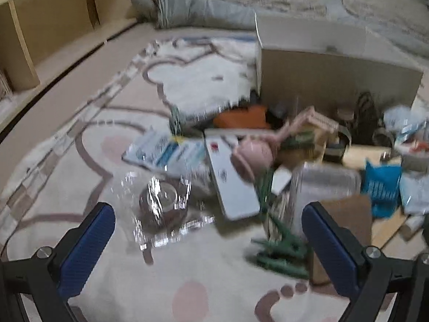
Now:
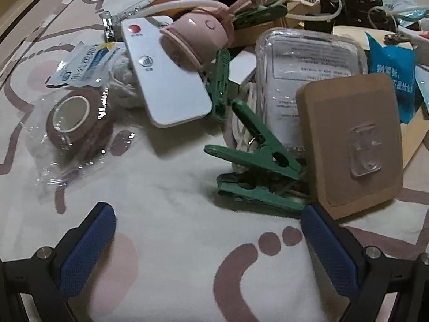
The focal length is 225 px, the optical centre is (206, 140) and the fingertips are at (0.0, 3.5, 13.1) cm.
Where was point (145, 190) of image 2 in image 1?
[212, 256]
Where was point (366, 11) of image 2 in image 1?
[372, 131]
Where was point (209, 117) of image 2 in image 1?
[257, 216]
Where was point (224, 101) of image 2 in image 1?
[266, 206]
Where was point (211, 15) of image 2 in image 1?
[265, 142]
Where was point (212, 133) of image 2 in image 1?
[256, 224]
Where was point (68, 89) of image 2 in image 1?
[149, 172]
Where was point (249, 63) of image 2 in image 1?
[284, 177]
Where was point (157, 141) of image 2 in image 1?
[220, 224]
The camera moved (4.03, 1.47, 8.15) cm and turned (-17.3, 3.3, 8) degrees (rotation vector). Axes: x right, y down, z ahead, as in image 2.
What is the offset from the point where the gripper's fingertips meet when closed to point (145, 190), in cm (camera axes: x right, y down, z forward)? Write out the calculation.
In image 1: (212, 256)
Lens distortion: too large to triangulate
Estimated depth ~ 12.3 cm
Right of the camera ~ -3.5 cm
Down from the camera ~ 2.8 cm
Offset = (right, down, depth) - fingertips = (-3.5, 2.8, 12.3) - (0.0, 3.5, 13.1) = (-3.5, -0.7, -0.8) cm
Is that point where the fingertips would close? maybe
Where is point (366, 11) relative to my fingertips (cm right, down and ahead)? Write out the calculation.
In image 1: (372, 131)
Lens distortion: too large to triangulate
Estimated depth ~ 15.1 cm
Right of the camera ~ 15.7 cm
Down from the camera ~ -12.7 cm
Offset = (right, down, depth) - fingertips = (15.7, -12.7, 15.1) - (0.0, 3.5, 13.1) = (15.7, -16.2, 2.0) cm
Is that point where the fingertips would close? no
